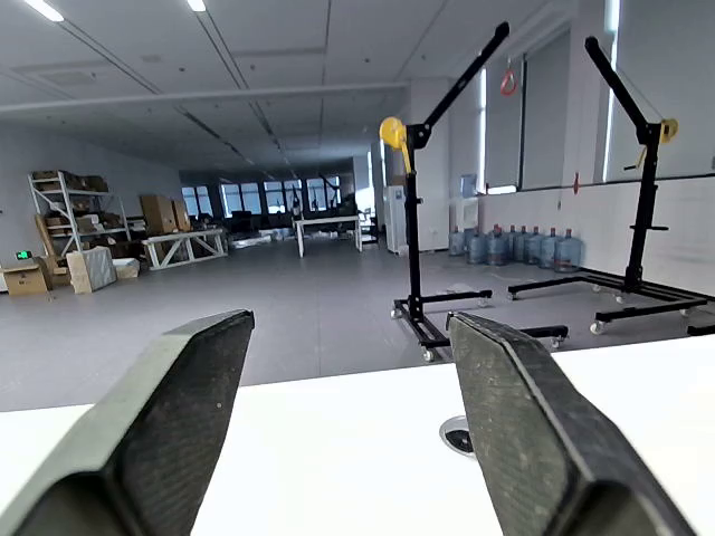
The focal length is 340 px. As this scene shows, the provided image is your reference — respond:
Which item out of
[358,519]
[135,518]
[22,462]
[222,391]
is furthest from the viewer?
[22,462]

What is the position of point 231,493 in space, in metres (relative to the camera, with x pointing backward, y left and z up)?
(-0.262, 0.097, -0.154)

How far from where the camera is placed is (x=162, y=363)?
2.42 inches

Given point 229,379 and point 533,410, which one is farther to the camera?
point 229,379

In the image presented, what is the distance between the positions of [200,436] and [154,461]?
1.3 centimetres

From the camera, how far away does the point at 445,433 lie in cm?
30.2

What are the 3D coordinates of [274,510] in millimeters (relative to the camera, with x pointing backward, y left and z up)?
(-242, 59, -155)

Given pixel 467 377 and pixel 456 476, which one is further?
pixel 456 476

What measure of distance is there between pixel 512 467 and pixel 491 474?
1.0cm

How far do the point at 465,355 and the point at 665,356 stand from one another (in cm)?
45.4

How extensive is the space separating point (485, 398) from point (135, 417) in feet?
0.22

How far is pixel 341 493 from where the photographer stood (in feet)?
0.83

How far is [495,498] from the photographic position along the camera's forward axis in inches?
2.76

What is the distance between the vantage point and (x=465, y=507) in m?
0.23

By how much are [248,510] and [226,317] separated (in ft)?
0.74

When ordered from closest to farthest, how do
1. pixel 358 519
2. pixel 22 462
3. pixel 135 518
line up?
pixel 135 518, pixel 358 519, pixel 22 462

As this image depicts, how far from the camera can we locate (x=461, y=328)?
0.09 metres

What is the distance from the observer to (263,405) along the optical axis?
0.38 meters

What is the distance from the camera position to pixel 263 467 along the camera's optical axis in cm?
28.4

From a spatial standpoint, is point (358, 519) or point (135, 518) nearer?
point (135, 518)

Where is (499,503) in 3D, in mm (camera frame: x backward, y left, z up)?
(-68, -29, -42)

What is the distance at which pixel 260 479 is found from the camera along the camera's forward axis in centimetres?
27.2
